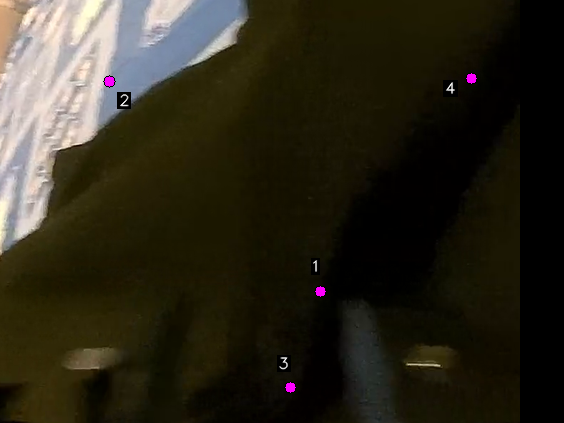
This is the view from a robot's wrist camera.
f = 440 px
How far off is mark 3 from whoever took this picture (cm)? 9.2 centimetres
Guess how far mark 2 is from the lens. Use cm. 33.3 centimetres
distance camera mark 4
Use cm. 8.6 centimetres
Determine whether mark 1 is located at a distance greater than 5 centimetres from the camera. yep
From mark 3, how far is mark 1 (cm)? 2.3 centimetres
